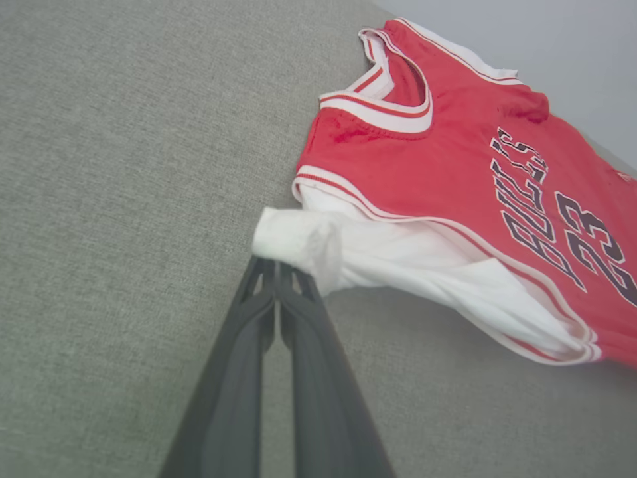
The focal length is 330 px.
Say which is more distant from the camera: the surface at <166, 139> or the surface at <247, 107>. Reply in plain English.

The surface at <247, 107> sits farther back.

Say which is more distant from the camera: the surface at <386, 32> or the surface at <251, 33>. Reply in plain English.

The surface at <386, 32> sits farther back.

Say which is more distant from the camera: the surface at <76, 324> or the surface at <188, 84>. Reply in plain English.

The surface at <188, 84> sits farther back.

